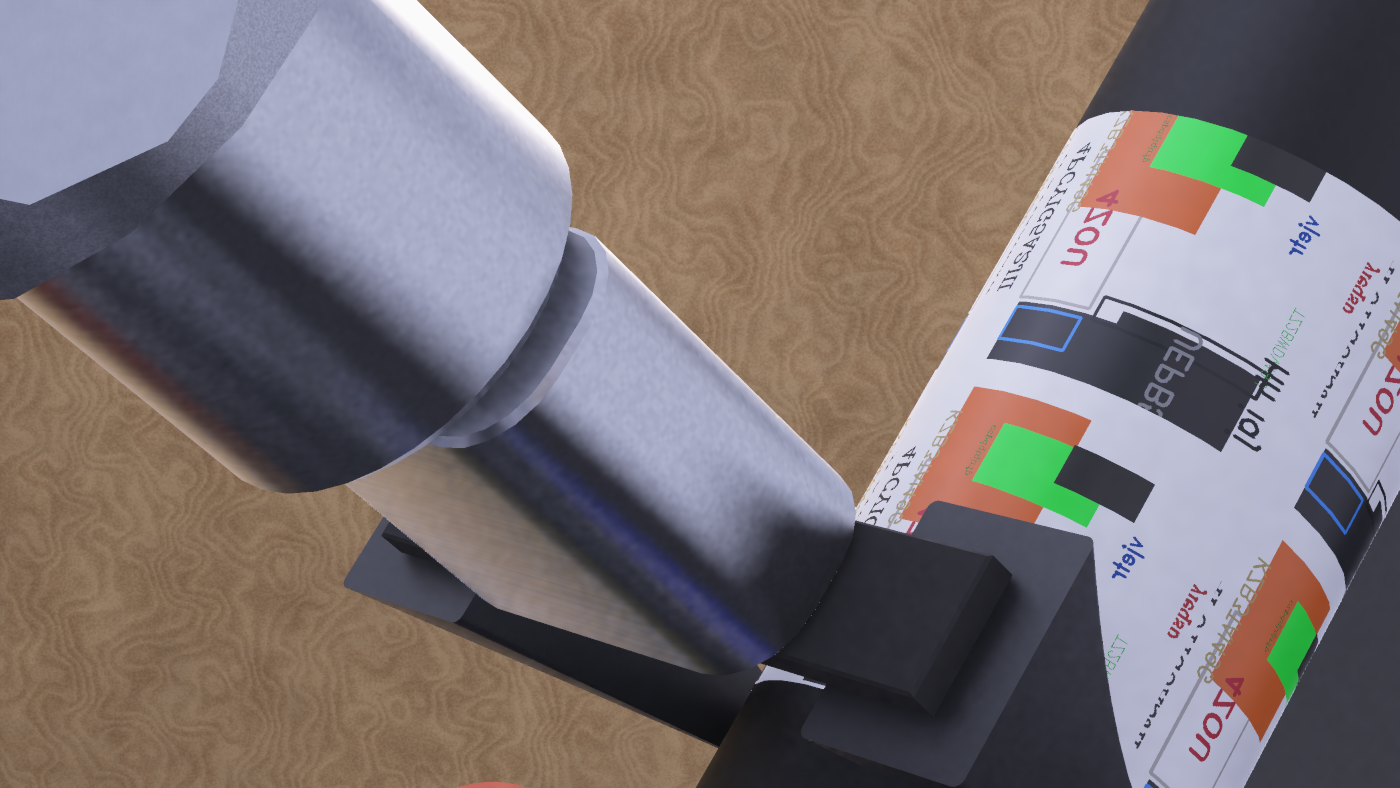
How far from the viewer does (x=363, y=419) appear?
41.7cm

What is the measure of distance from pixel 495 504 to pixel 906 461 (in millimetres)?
112

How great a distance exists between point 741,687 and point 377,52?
0.18 meters

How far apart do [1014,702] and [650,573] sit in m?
0.05

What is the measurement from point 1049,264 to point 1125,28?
63.8 cm

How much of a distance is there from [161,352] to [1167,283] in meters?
0.18

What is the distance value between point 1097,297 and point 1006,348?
17mm

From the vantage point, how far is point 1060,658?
17.63 inches

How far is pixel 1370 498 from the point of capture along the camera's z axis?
532 mm

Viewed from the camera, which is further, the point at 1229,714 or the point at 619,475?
the point at 1229,714

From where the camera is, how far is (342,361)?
410 millimetres

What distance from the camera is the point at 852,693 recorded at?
17.78 inches

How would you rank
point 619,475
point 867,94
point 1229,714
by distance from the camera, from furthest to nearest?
point 867,94
point 1229,714
point 619,475

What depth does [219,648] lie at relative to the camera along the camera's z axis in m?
1.24

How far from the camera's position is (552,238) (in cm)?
42.5

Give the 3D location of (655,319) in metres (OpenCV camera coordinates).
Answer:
(-0.006, -0.010, 0.431)

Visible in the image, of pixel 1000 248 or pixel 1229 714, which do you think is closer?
pixel 1229 714

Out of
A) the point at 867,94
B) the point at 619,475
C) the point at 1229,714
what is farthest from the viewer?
the point at 867,94

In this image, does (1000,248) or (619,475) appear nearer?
(619,475)

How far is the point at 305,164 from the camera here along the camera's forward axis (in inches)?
15.58

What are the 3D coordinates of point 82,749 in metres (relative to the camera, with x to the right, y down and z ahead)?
(-0.231, 0.133, 1.254)

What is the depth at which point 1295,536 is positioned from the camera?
0.52 metres

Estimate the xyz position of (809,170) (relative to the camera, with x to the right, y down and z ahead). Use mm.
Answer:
(38, -78, 1175)
